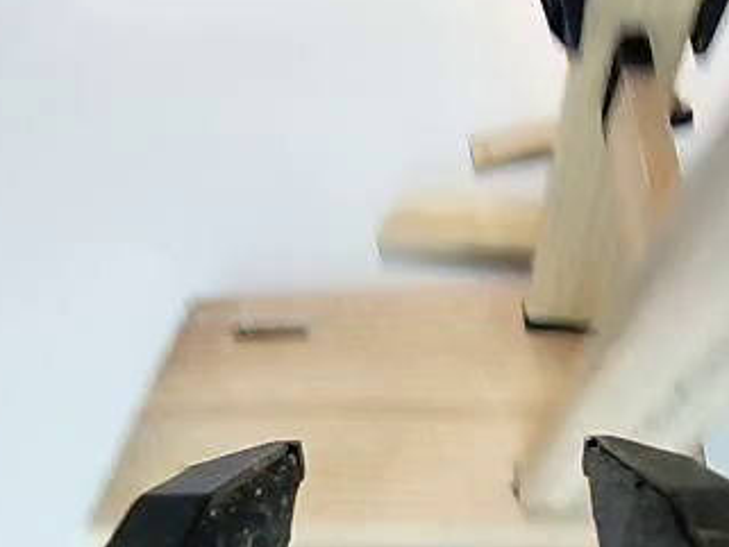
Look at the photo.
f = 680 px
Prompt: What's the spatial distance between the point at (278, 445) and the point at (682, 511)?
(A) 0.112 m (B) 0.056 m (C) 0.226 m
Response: B

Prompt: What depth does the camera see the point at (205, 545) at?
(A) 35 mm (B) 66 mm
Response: B

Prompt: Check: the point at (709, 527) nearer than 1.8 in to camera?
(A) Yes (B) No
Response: B

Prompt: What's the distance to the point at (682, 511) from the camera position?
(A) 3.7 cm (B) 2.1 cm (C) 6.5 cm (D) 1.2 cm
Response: C

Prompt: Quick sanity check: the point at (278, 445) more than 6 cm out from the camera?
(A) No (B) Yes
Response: B

